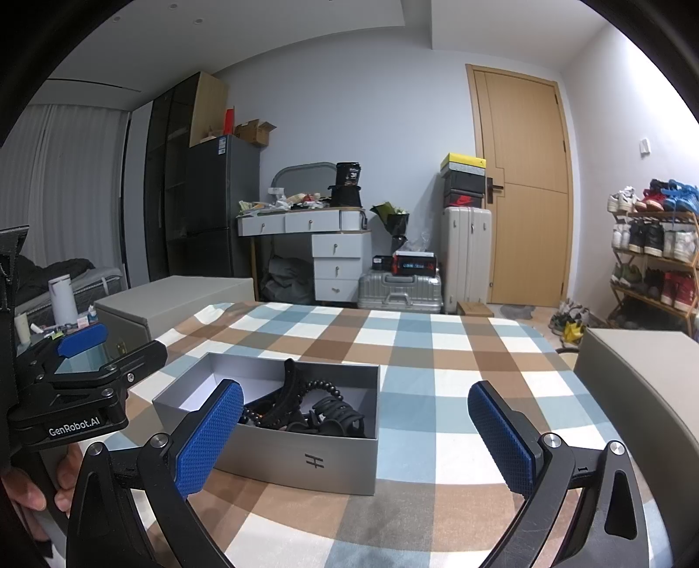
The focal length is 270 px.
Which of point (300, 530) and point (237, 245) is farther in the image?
point (237, 245)

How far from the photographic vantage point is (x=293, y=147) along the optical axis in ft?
6.594

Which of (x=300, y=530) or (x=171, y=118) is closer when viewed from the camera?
(x=300, y=530)

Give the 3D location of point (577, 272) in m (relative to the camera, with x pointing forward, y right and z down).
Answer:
(1.736, 1.899, -0.266)

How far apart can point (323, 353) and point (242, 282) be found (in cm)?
40.7

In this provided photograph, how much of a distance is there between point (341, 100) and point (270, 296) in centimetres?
176.6

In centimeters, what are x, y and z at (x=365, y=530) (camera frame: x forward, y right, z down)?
(13.3, 0.5, 15.1)

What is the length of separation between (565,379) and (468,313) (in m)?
1.106

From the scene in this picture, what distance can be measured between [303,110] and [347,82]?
461mm

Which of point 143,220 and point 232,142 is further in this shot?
point 143,220

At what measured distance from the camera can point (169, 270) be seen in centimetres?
213.9

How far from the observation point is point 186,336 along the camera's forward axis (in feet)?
1.428

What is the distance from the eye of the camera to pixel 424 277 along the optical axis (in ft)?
4.708

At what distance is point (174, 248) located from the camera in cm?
205.1

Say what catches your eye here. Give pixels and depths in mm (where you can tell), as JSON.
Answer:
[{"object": "open silver box", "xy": [306, 458], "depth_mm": 155}, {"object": "dark bead bracelet", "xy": [321, 386]}]

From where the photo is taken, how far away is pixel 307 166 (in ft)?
6.470

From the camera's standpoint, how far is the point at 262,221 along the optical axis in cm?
178.0

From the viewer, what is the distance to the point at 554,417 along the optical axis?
21.8 cm
